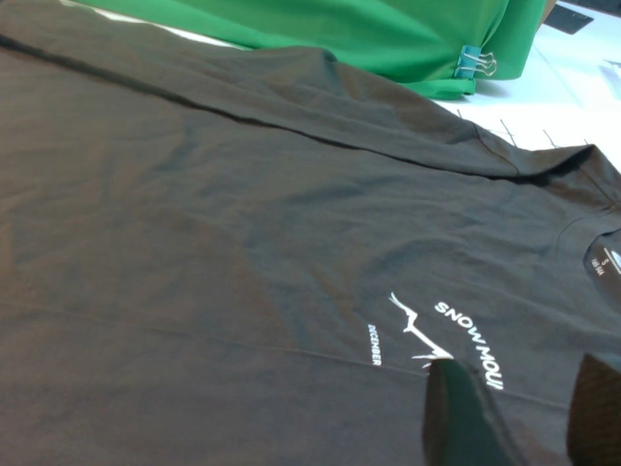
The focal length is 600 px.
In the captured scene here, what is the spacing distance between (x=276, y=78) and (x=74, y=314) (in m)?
0.36

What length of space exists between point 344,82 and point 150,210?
0.31 metres

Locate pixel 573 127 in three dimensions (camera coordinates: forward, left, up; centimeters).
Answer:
(68.2, -29.6, 11.9)

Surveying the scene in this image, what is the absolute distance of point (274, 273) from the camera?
35.0 centimetres

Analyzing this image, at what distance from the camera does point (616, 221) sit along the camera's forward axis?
19.98 inches

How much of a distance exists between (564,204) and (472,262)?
0.514ft

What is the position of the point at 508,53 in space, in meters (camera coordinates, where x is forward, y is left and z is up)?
(0.681, -0.222, 0.202)

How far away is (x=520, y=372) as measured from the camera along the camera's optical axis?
329 mm

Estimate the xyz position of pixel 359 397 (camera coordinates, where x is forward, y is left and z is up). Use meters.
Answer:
(0.288, -0.023, -0.079)

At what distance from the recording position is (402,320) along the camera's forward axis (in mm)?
343

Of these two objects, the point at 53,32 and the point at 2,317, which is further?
the point at 53,32

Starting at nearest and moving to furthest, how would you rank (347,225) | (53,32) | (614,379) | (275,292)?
(614,379), (275,292), (347,225), (53,32)

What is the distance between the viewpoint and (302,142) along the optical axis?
19.58 inches

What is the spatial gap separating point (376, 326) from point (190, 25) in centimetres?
43.7

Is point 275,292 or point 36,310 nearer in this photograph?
point 36,310

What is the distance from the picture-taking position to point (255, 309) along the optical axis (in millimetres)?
320

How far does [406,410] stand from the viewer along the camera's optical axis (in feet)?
0.95

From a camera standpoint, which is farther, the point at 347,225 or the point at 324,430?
the point at 347,225

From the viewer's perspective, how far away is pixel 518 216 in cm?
47.7

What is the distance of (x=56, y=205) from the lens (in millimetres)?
355

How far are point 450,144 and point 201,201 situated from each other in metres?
0.27

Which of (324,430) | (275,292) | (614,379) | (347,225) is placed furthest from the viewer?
(347,225)

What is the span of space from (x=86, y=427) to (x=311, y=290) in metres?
0.14
